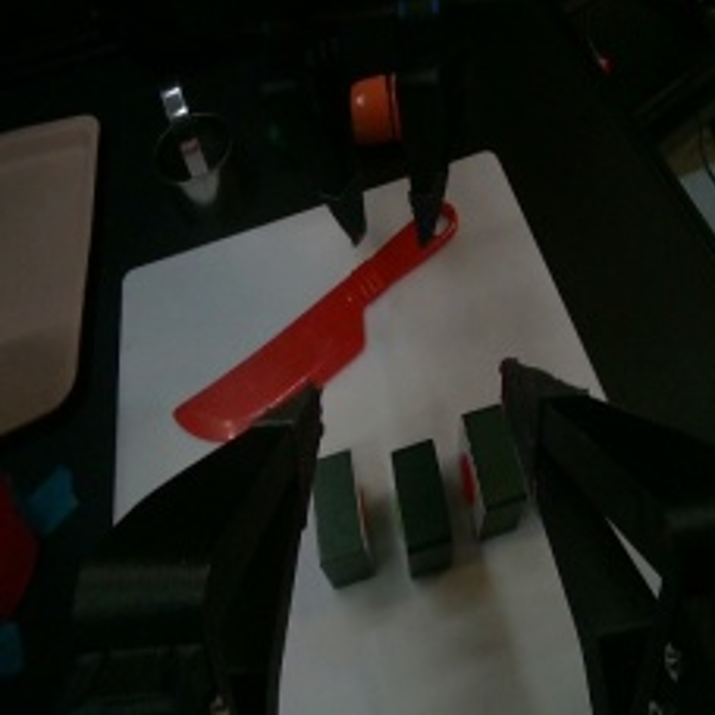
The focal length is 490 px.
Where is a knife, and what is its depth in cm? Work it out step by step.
Position in the image: (315, 359)
Opposite edges: (311, 309), (350, 358)
Size in pixels = sqrt((350 - 311)^2 + (358 - 309)^2) = 63 px
Actual size ≈ 3.6 cm
Depth = focal length * actual size / size in pixels = 490 * 3.6 / 63 = 28.0 cm
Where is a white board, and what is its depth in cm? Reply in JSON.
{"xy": [236, 290], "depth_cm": 31.2}
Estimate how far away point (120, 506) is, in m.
0.26
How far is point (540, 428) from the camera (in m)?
0.12
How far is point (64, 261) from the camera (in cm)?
33.1
